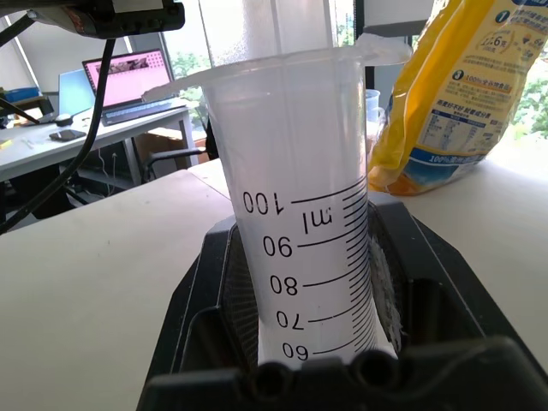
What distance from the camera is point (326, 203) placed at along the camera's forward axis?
0.229 feet

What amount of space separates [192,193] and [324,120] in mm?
423

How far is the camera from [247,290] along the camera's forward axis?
0.078 m

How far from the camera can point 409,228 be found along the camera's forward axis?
0.071 metres

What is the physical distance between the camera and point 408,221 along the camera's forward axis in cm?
7.3

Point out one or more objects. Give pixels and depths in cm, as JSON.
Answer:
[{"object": "syringe", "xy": [300, 214], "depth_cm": 7.0}]

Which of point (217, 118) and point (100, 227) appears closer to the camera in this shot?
point (217, 118)

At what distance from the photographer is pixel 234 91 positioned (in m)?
0.065

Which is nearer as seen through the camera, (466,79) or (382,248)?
(382,248)

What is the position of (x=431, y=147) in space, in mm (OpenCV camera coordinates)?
(173, -61, 360)

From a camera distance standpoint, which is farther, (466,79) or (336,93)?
(466,79)

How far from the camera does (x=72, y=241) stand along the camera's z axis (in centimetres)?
36.8

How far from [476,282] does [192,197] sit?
1.386 feet

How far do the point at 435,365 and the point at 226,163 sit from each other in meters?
0.054

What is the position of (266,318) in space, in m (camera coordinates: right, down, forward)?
(-0.001, 0.028, 0.084)

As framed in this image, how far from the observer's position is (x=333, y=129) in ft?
0.220

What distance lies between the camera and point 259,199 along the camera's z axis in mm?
71

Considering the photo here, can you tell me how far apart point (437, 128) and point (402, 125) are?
35 mm
